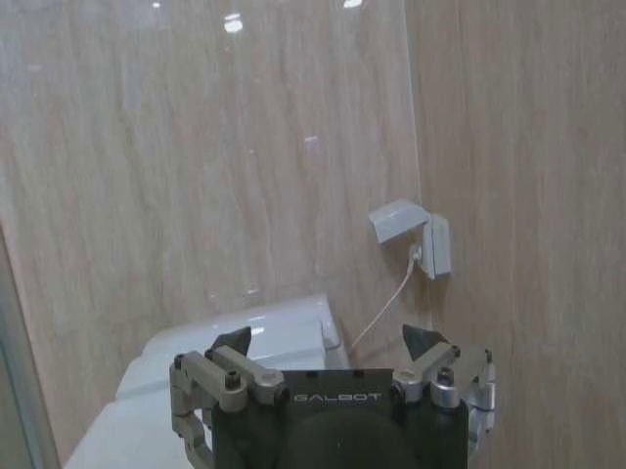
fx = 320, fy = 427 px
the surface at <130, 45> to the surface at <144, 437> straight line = 62.7 centimeters
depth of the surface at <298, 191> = 77.2 centimeters
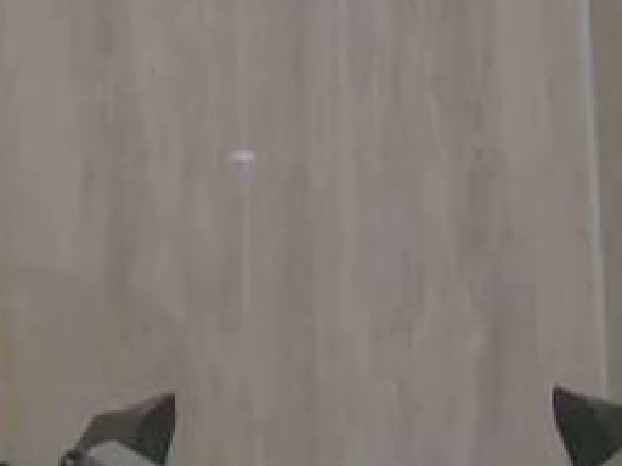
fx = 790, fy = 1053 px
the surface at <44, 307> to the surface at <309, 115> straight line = 16.8 centimeters
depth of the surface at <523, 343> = 45.4 centimeters
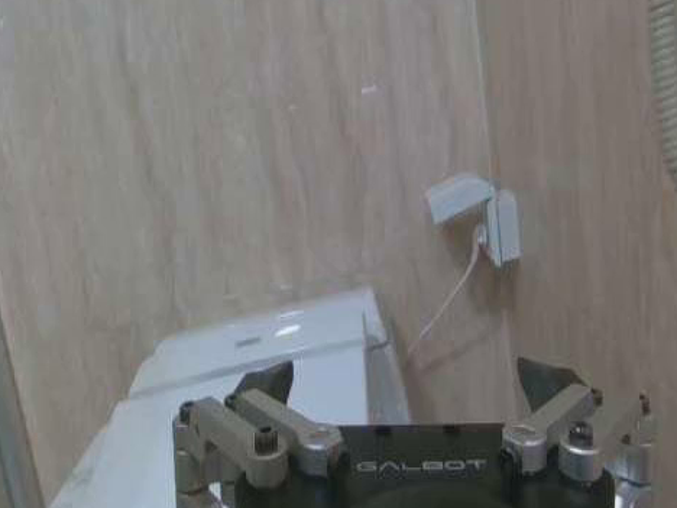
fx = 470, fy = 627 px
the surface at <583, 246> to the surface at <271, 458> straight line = 55.2 centimeters
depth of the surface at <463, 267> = 94.4 centimeters
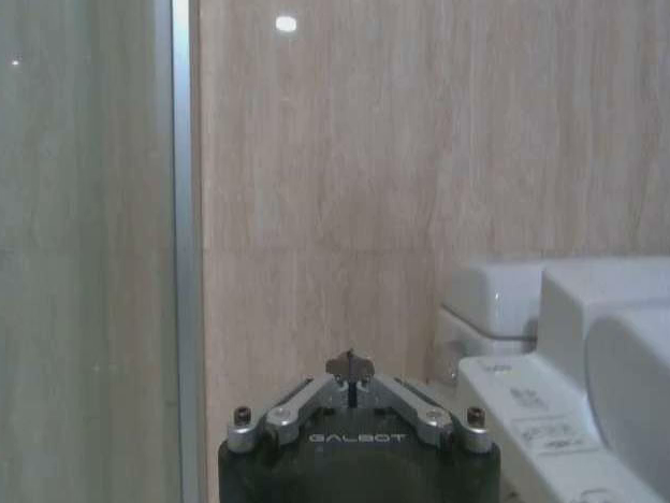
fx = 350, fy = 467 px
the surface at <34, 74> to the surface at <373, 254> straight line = 51.6 centimeters
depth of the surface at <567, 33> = 60.9 centimeters
